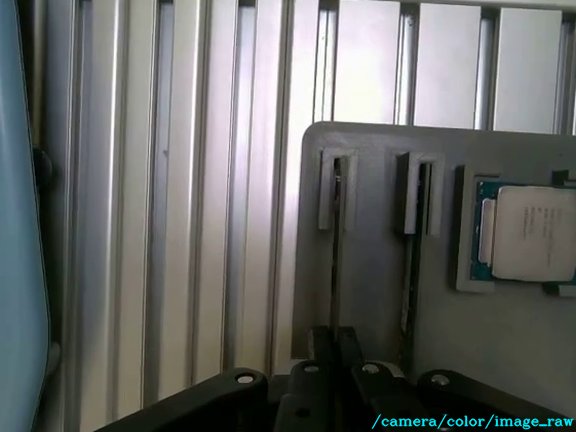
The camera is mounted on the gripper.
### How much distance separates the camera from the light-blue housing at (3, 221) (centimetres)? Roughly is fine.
Approx. 16 cm.

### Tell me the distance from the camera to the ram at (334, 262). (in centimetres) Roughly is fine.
Approx. 19 cm.

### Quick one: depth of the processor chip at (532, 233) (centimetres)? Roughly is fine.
Approx. 17 cm.

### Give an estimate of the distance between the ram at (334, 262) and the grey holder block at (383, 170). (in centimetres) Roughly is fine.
Approx. 5 cm.

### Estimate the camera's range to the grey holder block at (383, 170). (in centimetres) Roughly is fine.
Approx. 19 cm.

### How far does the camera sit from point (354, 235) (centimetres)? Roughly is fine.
Approx. 19 cm.

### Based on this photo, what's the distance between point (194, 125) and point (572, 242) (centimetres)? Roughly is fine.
Approx. 18 cm.

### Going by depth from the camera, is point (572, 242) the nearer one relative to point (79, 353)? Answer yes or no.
Yes.

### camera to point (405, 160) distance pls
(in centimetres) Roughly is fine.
Approx. 17 cm.

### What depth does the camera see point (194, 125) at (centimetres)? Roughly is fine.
Approx. 20 cm.

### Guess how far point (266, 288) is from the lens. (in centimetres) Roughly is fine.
Approx. 20 cm.

